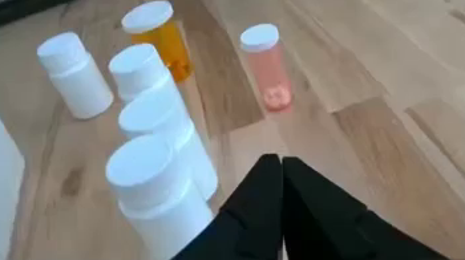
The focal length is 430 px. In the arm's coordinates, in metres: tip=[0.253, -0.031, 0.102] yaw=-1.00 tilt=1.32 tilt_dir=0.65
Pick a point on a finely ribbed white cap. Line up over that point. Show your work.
Finely ribbed white cap: pixel (136, 65)
Going straight down, the gripper lands: below the image
Gap right in the image ≈ -0.102 m
Gap up in the image ≈ 0.171 m
Image right, in the arm's axes = (cos(yaw), sin(yaw)) = (cos(-1.00), sin(-1.00)) = (0.540, -0.841)
Image up, in the arm's axes = (-sin(yaw), cos(yaw)) = (0.841, 0.540)
Move = gap right × image right + gap up × image up = -0.102 × (0.540, -0.841) + 0.171 × (0.841, 0.540) = (0.089, 0.178) m
Goal = tip + move = (0.253, -0.031) + (0.089, 0.178) = (0.342, 0.147) m
Distance to move = √(0.089² + 0.178²) = 0.199 m
Lined up already (within 0.02 m)? 0.199 ≥ 0.02, so no
